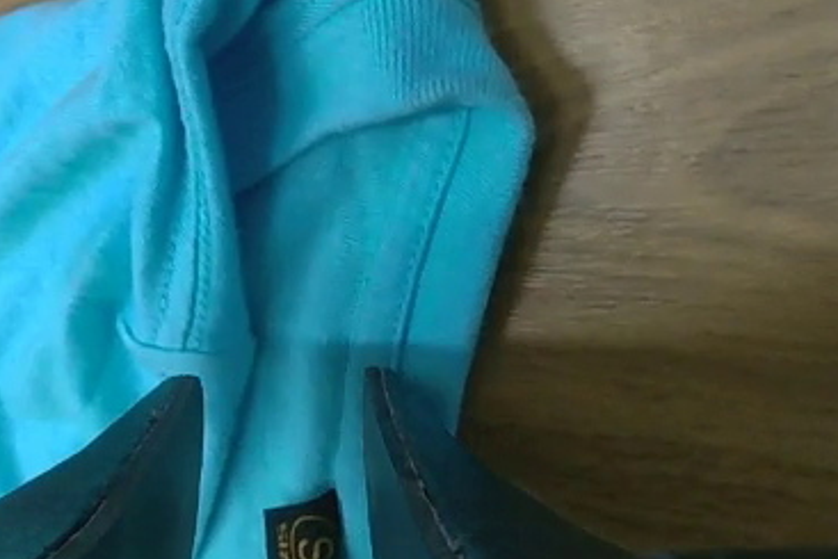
Query: How big is the sideways gap from the hand to the small black label near <304, 532>, and which way? Tell me briefly.
Result: 4 millimeters to the right, more or less.
